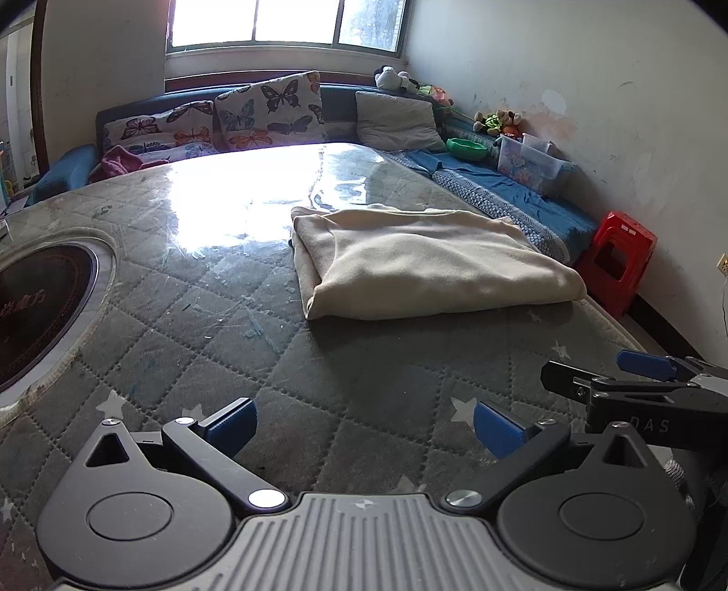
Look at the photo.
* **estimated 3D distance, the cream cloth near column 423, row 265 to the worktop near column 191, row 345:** 0.195 metres
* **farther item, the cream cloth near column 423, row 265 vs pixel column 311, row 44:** pixel column 311, row 44
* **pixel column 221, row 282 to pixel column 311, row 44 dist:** 2.926 metres
